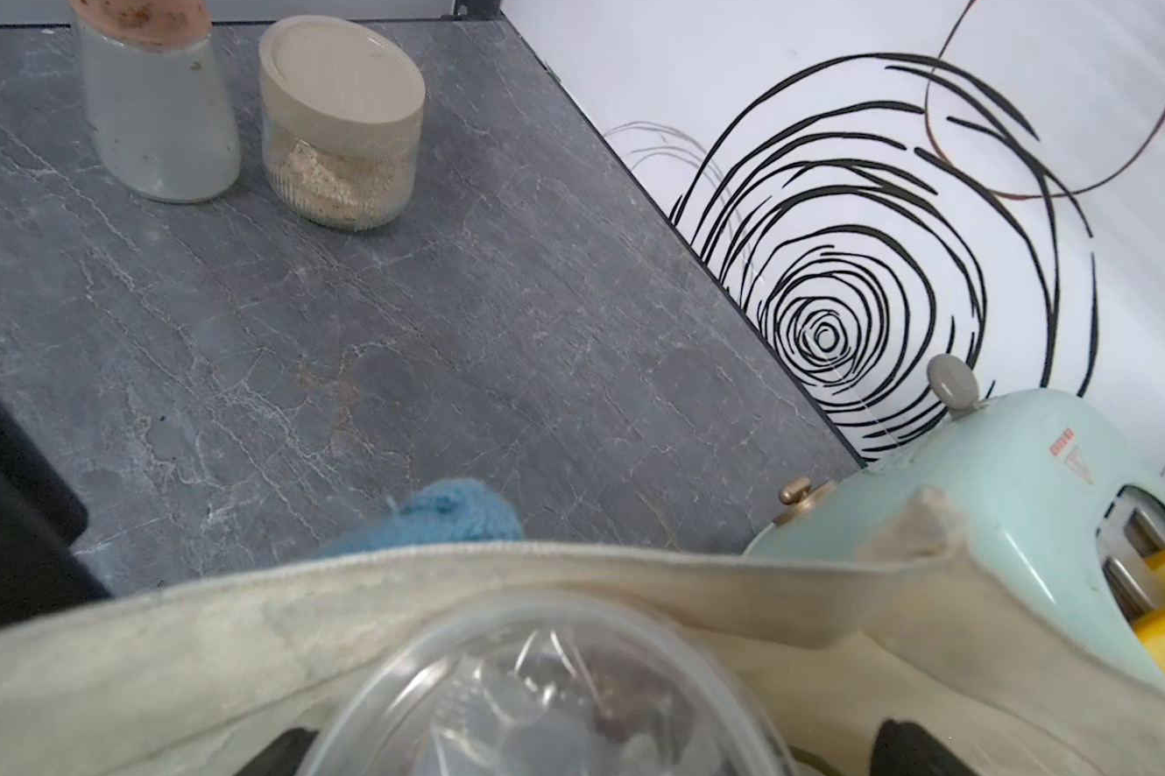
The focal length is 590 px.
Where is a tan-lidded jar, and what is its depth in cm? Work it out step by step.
Position in the image: (342, 83)
Opposite edges: (264, 123), (420, 123)
Size in pixels = 420 - 264 = 156 px
True size ~ 7.8 cm
Distance = focal length * true size / size in pixels = 590 * 7.8 / 156 = 29.5 cm
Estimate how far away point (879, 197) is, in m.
0.403
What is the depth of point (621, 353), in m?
0.394
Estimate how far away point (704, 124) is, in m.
0.471
